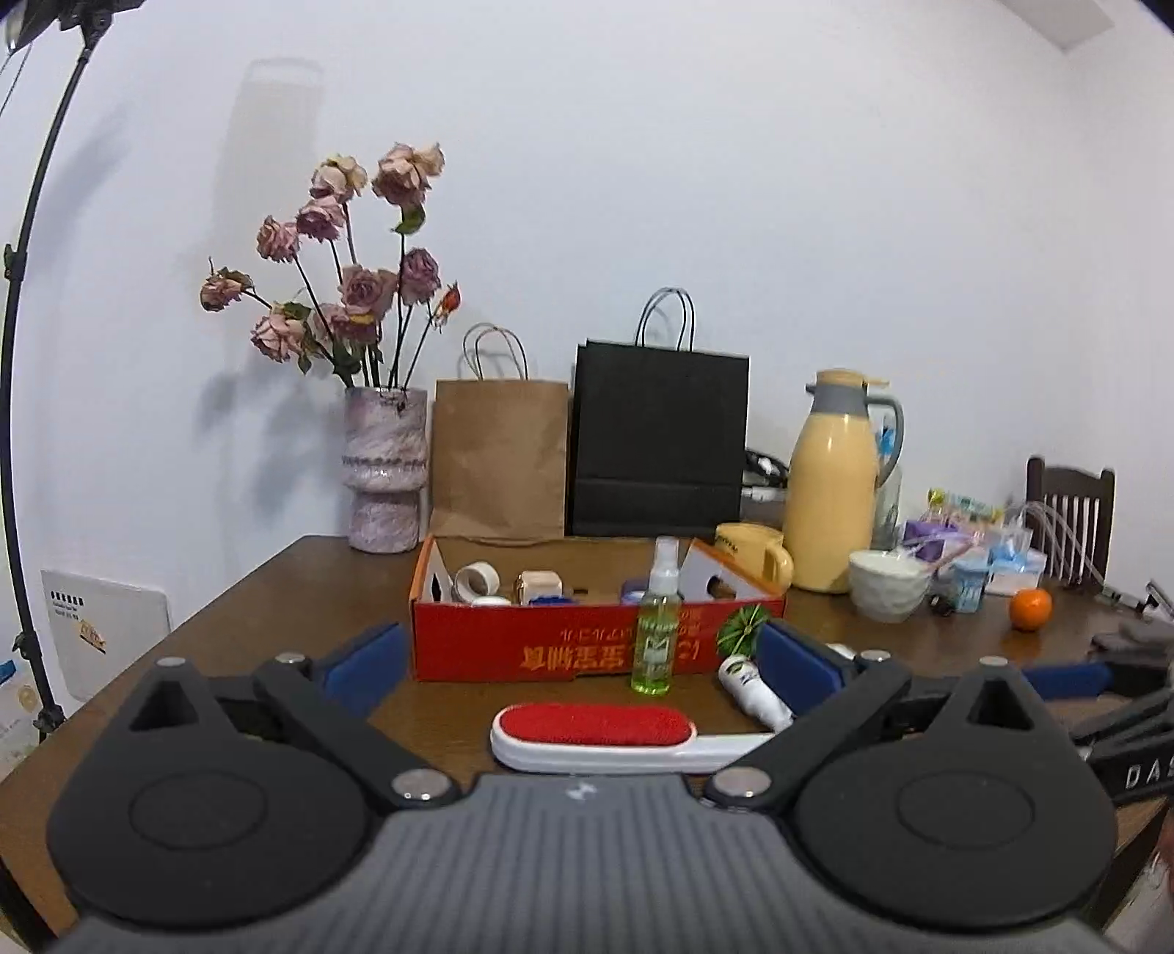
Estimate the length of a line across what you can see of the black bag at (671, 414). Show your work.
True span ≈ 26.1 cm
Edges: (572, 409), (746, 418)
Span in pixels = √((746 − 572)² + (418 − 409)²) = 174 px
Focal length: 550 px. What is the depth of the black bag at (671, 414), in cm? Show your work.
Depth = focal length × true span / span in pixels = 550 × 26.1 / 174 = 82.5 cm
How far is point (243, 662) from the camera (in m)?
0.394
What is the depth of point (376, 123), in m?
0.760
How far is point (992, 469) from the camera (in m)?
1.009
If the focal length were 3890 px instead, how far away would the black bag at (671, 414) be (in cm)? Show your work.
Depth = focal length × true span / span in pixels = 3890 × 26.1 / 174 = 583.5 cm
